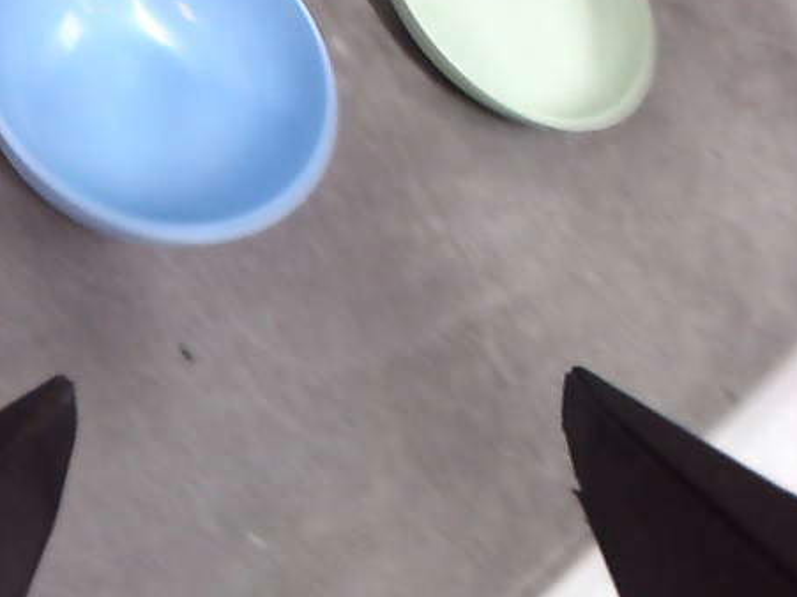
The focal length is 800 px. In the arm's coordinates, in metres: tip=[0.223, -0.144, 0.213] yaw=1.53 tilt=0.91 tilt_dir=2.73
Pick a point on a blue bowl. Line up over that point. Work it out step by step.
Blue bowl: at (147, 66)
Spot straight below the gripper: (90, 517)
Error right in the picture ~ -0.004 m
Error up in the picture ~ 0.175 m
Picture right, in the arm's axes = (cos(yaw), sin(yaw)) = (cos(1.53), sin(1.53)) = (0.041, 0.999)
Picture up, in the arm's axes = (-sin(yaw), cos(yaw)) = (-0.999, 0.041)
Move = error right * picture right + error up * picture up = -0.004 * (0.041, 0.999) + 0.175 * (-0.999, 0.041) = (-0.175, 0.003) m
Target = tip + move = (0.223, -0.144) + (-0.175, 0.003) = (0.048, -0.141) m
Distance to move = sqrt((-0.175)**2 + 0.003**2) = 0.175 m
Lined up to begin with (within 0.02 m)? 0.175 >= 0.02, so no
